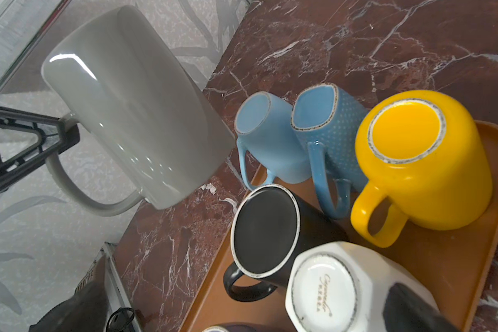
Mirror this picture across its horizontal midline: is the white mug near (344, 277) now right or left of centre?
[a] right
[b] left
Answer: a
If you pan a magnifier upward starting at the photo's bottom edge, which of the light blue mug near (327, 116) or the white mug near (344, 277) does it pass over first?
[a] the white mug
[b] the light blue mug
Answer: a
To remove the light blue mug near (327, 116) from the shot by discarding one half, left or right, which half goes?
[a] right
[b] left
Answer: a
